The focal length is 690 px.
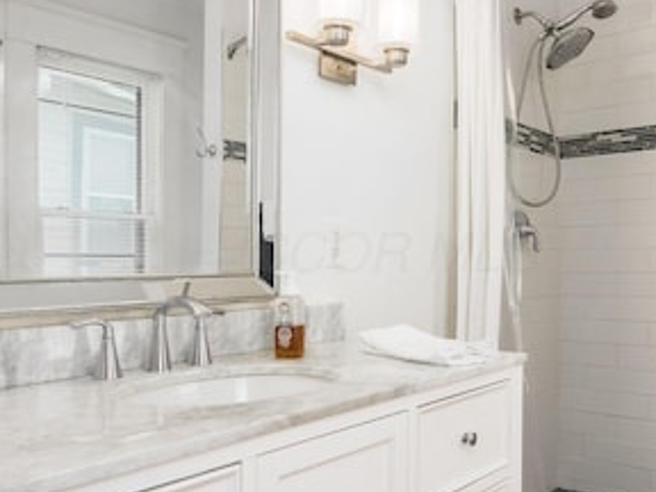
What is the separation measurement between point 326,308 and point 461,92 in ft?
3.07

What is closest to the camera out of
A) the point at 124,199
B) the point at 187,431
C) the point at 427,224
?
the point at 187,431

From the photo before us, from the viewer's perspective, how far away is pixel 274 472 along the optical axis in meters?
0.96

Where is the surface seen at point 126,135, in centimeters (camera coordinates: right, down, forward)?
(-40, -22, 144)

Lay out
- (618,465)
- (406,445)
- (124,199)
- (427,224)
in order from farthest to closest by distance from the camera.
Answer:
1. (618,465)
2. (427,224)
3. (124,199)
4. (406,445)

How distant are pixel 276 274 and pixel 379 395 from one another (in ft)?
2.07

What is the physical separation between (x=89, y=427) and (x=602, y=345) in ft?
7.90

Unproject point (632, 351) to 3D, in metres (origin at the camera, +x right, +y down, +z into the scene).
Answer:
(1.27, 0.44, 2.75)

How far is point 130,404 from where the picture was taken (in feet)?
3.59

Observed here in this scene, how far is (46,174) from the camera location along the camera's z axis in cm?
132

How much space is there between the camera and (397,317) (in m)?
2.11

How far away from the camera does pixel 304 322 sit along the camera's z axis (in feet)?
5.25

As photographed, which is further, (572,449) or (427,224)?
(572,449)

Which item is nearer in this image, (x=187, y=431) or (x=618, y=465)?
(x=187, y=431)

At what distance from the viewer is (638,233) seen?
2732 millimetres

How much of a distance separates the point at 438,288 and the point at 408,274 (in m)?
0.17

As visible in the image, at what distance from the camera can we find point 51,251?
1321 millimetres

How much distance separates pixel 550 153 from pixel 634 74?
47 cm

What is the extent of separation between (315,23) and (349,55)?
0.41 feet

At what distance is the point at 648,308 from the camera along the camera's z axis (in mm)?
2714

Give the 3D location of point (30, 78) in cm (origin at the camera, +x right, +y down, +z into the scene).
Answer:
(-52, -30, 130)

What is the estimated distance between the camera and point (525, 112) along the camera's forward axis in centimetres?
258
